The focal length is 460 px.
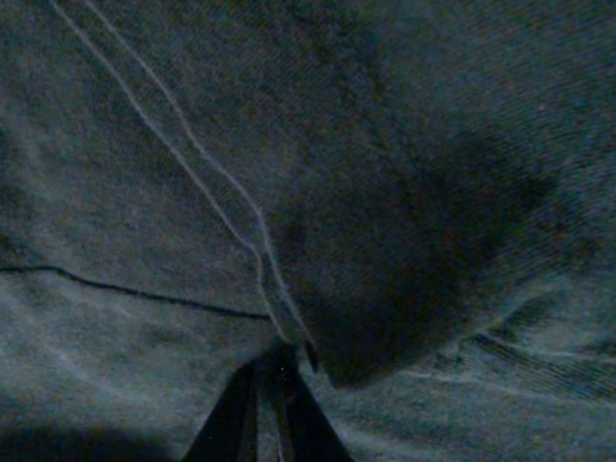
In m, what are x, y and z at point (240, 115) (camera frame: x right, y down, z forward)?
(-0.013, -0.021, 0.083)

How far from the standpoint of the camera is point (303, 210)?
88 millimetres

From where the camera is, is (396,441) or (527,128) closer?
(527,128)

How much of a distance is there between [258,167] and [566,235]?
54mm

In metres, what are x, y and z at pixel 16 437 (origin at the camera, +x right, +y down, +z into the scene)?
(-0.090, 0.064, 0.132)

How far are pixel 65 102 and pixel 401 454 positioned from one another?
4.10 inches

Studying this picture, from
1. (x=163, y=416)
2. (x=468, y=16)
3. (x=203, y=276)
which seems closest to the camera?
(x=468, y=16)

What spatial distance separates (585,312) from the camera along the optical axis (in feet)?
0.269

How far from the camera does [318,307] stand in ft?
0.299

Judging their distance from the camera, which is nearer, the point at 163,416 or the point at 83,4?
the point at 83,4

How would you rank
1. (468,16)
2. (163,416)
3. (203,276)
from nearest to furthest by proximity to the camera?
(468,16) → (203,276) → (163,416)

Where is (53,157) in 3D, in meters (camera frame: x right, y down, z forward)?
(-0.053, -0.015, 0.090)

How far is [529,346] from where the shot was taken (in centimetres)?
8.7

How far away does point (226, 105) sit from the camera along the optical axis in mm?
82

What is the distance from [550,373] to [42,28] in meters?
0.116

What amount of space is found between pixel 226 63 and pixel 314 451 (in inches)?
2.49

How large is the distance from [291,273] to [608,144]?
5.7 centimetres

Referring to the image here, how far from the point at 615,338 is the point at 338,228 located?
2.03 inches

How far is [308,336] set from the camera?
9.3 cm

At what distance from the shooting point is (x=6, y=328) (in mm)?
111

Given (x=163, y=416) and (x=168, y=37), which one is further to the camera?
(x=163, y=416)

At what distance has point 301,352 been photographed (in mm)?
98

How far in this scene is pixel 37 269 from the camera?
100 mm
